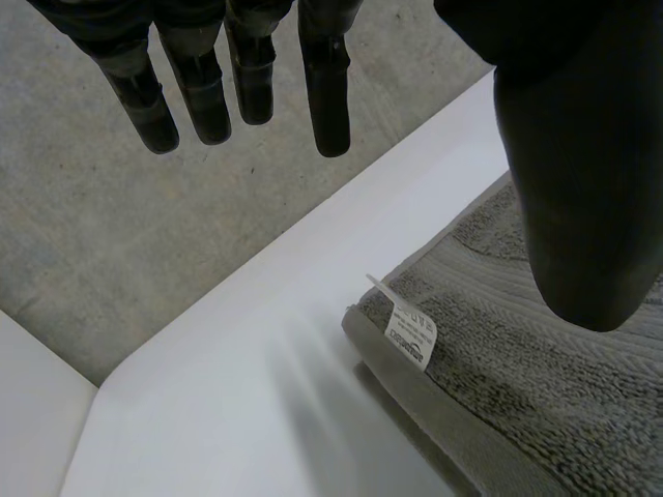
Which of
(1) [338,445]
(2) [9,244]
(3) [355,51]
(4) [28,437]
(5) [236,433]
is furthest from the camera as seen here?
(3) [355,51]

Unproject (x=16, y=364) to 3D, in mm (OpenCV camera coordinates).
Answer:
(-362, 129, 461)

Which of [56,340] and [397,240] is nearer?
[397,240]

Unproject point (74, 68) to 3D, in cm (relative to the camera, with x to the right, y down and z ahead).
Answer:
(-30.8, -21.8, 47.9)

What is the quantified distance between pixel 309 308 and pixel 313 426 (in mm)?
151

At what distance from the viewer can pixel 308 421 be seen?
10.92 inches

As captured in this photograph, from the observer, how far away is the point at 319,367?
321mm

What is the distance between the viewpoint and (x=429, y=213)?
42.3 centimetres

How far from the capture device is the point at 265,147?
0.57 metres

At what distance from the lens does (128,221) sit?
0.54 metres

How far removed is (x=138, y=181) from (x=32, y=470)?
335mm

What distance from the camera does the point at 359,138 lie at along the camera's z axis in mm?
618

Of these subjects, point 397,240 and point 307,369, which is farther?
point 397,240

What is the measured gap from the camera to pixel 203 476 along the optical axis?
0.29 meters

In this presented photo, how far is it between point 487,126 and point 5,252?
0.62 metres

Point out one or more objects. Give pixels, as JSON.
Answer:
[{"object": "small white label", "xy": [410, 338]}]

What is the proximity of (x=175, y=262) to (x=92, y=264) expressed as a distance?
0.10m

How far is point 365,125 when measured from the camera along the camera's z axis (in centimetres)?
61.7
